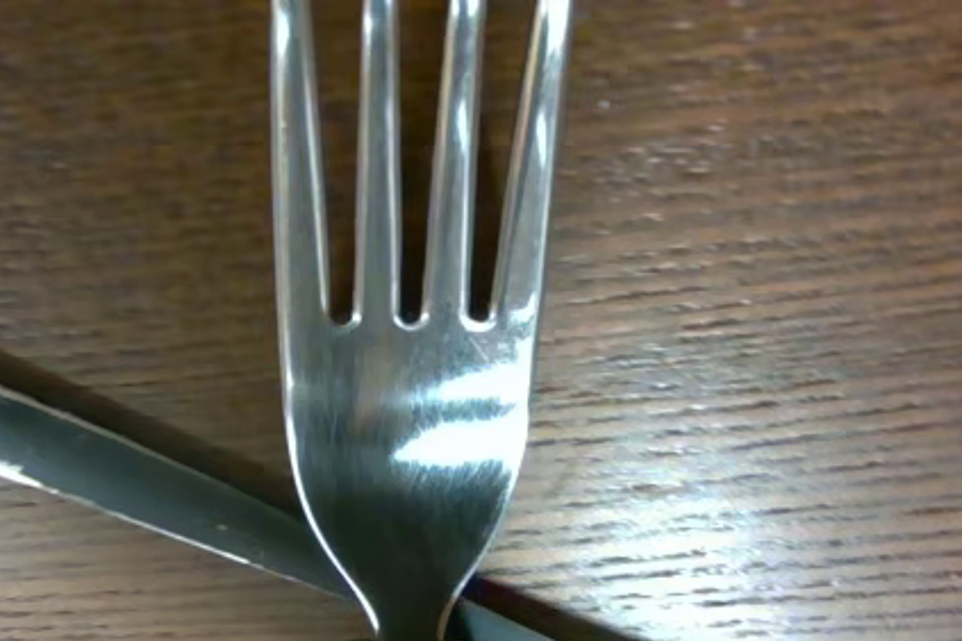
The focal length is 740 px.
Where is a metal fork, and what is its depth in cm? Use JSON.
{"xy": [405, 385], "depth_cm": 7.8}
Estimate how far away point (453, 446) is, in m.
0.080
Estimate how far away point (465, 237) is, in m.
0.072
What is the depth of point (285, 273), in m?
0.074
